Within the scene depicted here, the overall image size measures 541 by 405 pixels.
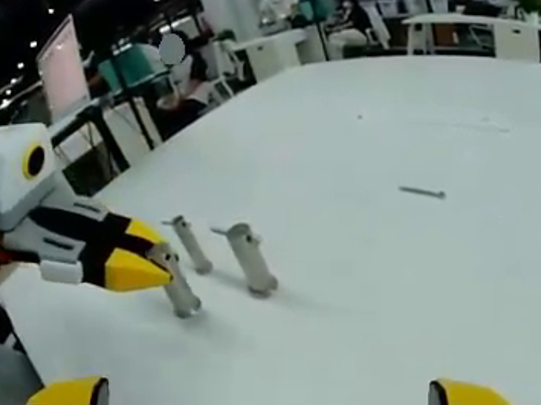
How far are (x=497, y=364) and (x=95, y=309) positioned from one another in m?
0.382

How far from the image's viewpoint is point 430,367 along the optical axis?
6.70 inches

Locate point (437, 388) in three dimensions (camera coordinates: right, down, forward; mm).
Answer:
(62, 65, 92)

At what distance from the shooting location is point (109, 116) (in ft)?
6.288

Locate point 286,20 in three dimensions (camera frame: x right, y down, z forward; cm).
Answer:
(26.2, -266.1, 421.4)

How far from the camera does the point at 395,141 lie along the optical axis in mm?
437

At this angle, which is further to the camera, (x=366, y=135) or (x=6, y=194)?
(x=366, y=135)

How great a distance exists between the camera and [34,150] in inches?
7.24

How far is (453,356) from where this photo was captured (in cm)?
17.0

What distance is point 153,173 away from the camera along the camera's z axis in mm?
615

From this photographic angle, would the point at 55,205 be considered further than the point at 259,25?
No

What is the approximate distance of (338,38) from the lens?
394.7cm

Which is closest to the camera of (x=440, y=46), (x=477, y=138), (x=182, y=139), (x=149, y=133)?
(x=477, y=138)

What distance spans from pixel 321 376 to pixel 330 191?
0.226m

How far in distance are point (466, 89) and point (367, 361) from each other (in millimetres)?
612

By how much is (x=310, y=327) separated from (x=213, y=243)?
6.49 inches

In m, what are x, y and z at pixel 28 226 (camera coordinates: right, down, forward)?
(-0.177, 0.013, 0.190)

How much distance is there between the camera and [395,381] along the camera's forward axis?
17.1 cm

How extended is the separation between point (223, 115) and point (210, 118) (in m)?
0.047

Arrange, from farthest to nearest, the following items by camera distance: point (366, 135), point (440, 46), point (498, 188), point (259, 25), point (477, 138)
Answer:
point (259, 25) > point (440, 46) > point (366, 135) > point (477, 138) > point (498, 188)

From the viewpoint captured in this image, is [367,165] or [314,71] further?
[314,71]

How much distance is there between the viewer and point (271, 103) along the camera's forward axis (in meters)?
0.783

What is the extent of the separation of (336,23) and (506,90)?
4293 millimetres
